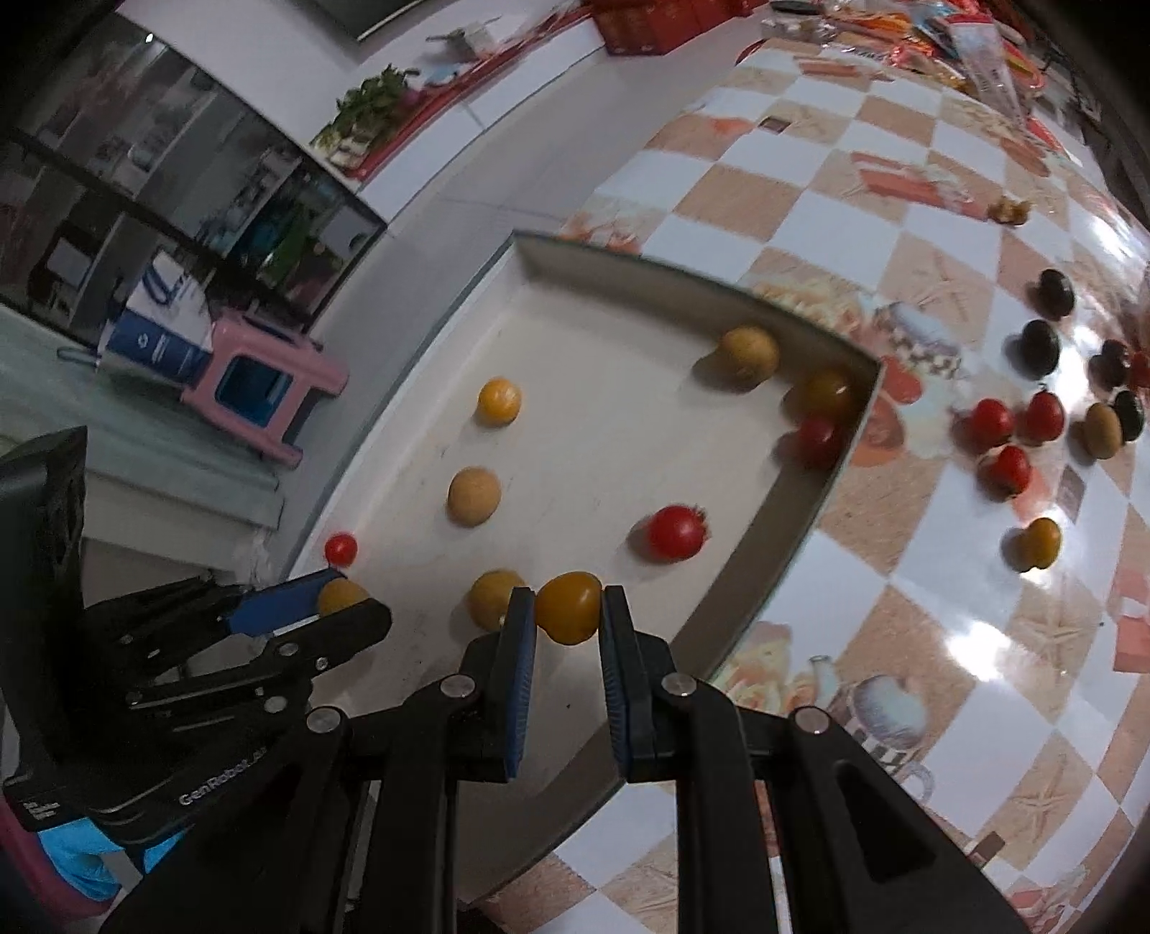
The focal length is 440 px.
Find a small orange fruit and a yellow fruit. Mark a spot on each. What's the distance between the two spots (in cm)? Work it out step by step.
Small orange fruit: pixel (501, 400), depth ≈ 21.1 cm
Yellow fruit: pixel (565, 601), depth ≈ 11.7 cm
Offset in the image plane ≈ 8.0 cm
Depth offset = 21.1 - 11.7 = 9.4 cm
Distance = √(offset in the image plane² + depth offset²) = √(8.0² + 9.4²) = 12.3 cm
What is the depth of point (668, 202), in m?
0.234
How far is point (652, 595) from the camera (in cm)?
17.6
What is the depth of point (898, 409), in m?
0.154
